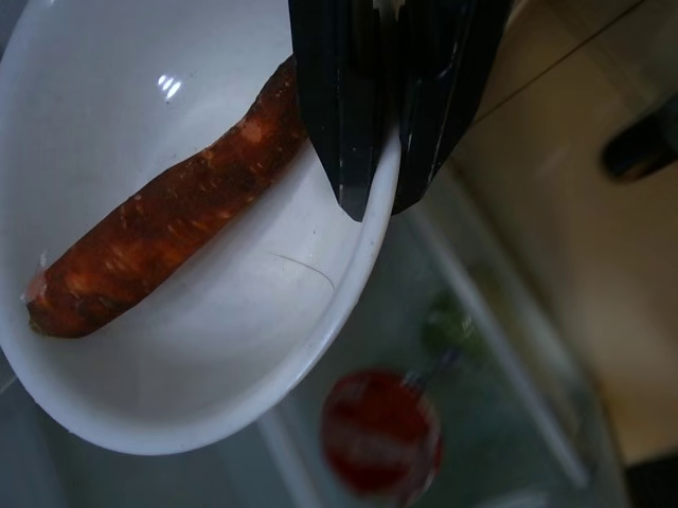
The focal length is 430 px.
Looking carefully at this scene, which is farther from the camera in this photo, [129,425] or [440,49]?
[129,425]

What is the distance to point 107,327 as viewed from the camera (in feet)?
0.47

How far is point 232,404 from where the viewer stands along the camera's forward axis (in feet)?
0.31

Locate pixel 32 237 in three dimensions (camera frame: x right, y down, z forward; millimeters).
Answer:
(-109, -4, 151)

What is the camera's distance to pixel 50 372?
12.6 centimetres

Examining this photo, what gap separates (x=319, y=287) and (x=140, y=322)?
0.07m

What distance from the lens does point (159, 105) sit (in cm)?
16.4

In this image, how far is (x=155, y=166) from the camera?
16.2 centimetres

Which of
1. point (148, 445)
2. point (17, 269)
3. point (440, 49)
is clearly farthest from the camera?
point (17, 269)

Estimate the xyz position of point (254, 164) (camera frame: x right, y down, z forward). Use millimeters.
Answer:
(-24, -24, 121)

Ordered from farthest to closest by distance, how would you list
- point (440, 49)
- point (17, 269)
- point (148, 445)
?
point (17, 269)
point (148, 445)
point (440, 49)

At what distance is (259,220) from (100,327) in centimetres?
6.1

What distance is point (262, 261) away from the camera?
0.14 m

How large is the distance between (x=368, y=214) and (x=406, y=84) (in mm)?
23

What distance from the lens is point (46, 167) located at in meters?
0.16

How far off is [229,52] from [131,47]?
0.122ft

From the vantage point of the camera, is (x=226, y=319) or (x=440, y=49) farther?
(x=226, y=319)

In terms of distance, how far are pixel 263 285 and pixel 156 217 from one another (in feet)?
0.12

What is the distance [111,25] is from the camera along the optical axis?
152mm

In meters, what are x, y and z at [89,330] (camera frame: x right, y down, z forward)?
(-0.079, 0.026, 0.136)

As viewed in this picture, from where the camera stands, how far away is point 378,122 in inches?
2.90

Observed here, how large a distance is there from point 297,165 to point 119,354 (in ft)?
0.28

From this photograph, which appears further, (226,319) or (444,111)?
(226,319)
